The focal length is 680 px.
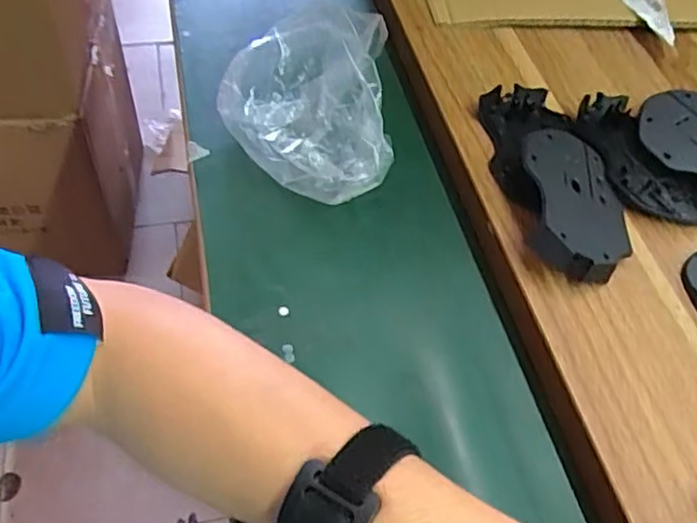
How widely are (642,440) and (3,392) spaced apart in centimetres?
30.5

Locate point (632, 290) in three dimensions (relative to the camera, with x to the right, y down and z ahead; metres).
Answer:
(0.169, 0.017, 0.407)

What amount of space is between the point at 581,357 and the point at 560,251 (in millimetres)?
62

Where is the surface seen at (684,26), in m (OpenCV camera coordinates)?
(0.283, -0.198, 0.569)

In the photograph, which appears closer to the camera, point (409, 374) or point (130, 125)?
point (409, 374)

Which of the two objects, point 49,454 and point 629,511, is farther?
point 49,454

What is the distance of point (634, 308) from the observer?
0.40 m

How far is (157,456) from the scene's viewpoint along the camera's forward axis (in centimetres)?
31.6

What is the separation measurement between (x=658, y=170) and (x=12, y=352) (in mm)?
403

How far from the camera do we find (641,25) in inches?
22.17

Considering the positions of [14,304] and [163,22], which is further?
[163,22]

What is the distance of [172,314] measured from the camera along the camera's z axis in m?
0.34

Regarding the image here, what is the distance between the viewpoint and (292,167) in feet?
1.47

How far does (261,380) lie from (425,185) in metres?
0.22

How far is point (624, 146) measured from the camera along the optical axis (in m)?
0.47

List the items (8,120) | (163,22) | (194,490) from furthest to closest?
(163,22) > (8,120) > (194,490)

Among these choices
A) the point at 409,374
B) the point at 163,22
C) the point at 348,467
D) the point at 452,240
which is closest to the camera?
the point at 348,467

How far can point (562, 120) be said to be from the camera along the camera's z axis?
0.49 metres

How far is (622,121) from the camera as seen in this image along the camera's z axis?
0.48 metres

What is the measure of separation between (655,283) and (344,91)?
9.20 inches

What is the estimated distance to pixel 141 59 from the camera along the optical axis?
1.62 m

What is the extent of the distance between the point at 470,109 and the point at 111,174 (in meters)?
0.91

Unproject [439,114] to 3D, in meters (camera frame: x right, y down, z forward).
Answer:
(0.066, -0.107, 0.490)
